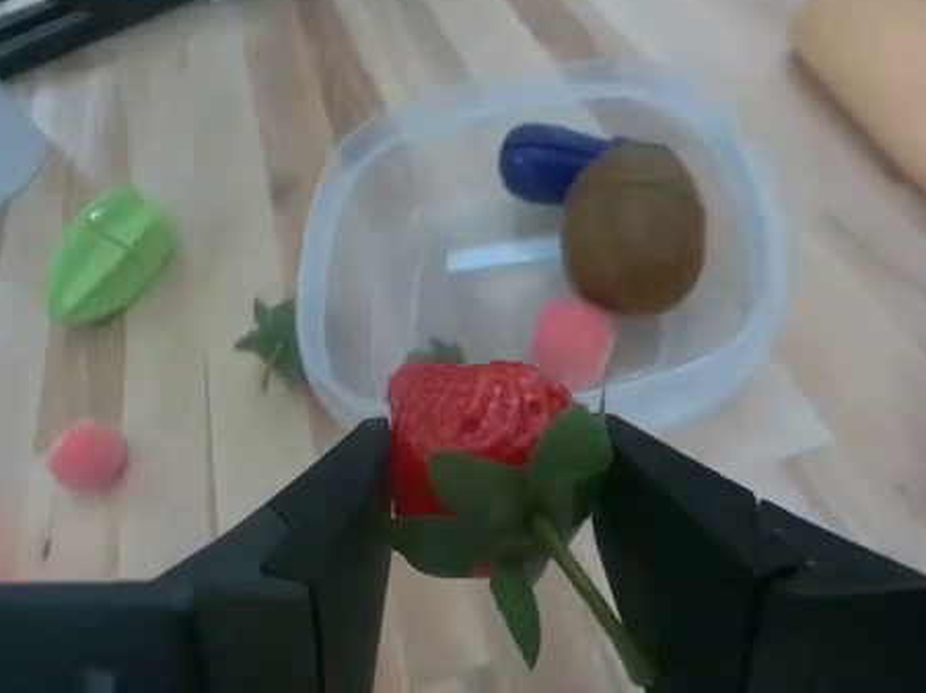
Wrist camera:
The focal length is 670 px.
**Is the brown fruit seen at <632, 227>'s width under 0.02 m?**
No

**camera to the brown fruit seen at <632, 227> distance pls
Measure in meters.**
0.229 m

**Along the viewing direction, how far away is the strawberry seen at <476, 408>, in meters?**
0.092 m

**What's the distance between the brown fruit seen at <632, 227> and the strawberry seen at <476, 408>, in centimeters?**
15.8 cm

